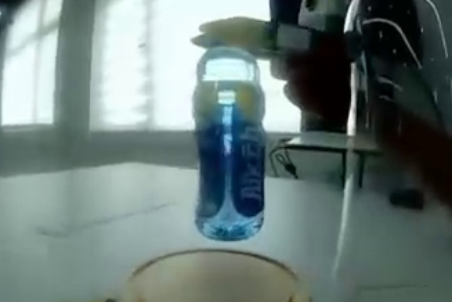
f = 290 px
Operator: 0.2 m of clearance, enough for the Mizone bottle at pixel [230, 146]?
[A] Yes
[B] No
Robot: [A] Yes
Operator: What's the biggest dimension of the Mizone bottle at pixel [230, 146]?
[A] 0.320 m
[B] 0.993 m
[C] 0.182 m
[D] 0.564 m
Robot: [C] 0.182 m
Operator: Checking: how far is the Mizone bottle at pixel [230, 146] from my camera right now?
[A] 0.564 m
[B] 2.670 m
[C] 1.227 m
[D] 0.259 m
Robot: [D] 0.259 m
